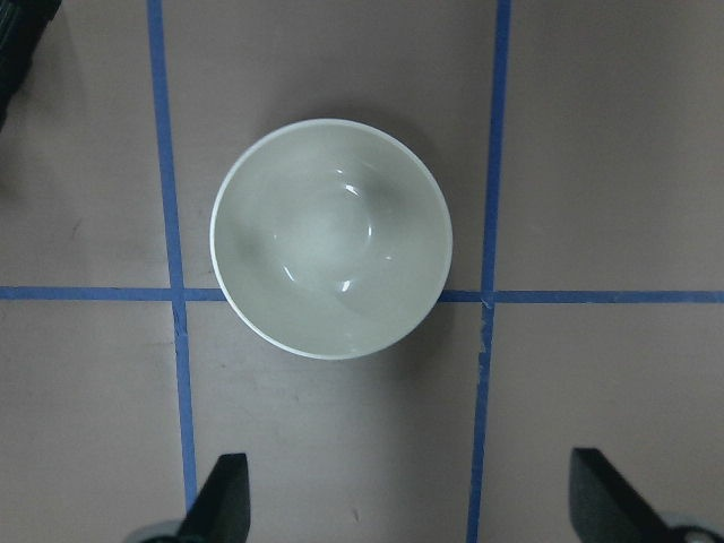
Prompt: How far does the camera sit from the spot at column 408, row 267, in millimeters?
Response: Its depth is about 387 millimeters.

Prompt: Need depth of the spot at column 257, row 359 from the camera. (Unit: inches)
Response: Approximately 16.4 inches.

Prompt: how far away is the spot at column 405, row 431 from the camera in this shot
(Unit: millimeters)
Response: Its depth is about 439 millimeters.

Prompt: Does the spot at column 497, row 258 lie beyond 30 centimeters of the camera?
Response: Yes.

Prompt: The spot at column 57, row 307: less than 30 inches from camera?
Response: Yes.

